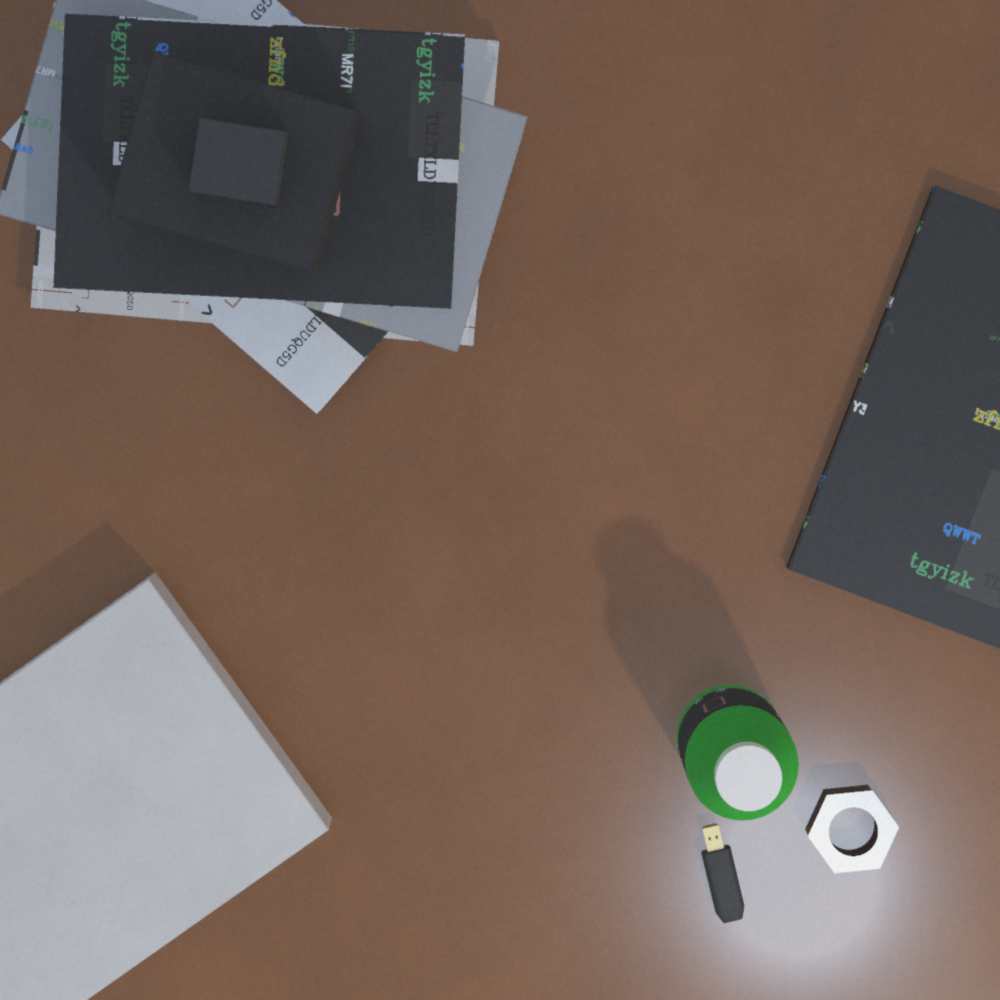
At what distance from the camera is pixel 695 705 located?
1.657 metres

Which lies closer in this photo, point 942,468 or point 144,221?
point 144,221

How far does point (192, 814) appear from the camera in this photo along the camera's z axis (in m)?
1.648

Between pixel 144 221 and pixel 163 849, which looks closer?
pixel 144 221

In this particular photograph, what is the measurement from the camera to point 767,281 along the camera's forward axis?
5.463 ft

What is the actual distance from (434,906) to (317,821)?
8.2 centimetres

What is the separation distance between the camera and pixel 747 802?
1551mm

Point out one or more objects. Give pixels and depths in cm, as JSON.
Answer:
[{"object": "block", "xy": [238, 161], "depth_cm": 144.7}, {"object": "plug", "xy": [722, 876], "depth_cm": 167.5}]

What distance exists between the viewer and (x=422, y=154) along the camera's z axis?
1538 millimetres

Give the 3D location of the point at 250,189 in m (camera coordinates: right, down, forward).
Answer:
(-0.106, -0.132, 1.448)

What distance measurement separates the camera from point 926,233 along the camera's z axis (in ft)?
5.425

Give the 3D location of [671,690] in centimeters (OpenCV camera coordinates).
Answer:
(8.5, 9.4, 168.0)

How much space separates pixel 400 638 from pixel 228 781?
111mm

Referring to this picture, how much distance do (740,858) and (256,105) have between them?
468 mm

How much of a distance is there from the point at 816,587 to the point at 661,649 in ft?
0.270

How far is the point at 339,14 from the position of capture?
1.656 meters

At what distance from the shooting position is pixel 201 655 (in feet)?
5.390

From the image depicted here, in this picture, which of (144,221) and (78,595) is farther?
(78,595)
